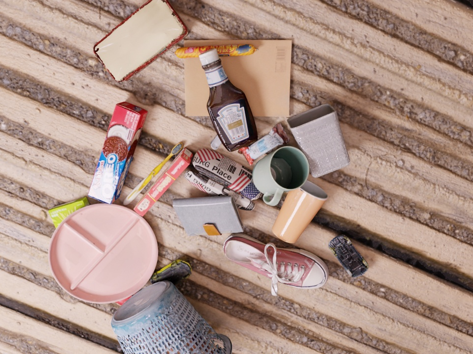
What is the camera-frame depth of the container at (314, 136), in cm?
88.5
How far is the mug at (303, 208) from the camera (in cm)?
94.0
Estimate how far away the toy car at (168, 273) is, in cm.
101.3
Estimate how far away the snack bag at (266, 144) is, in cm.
92.3
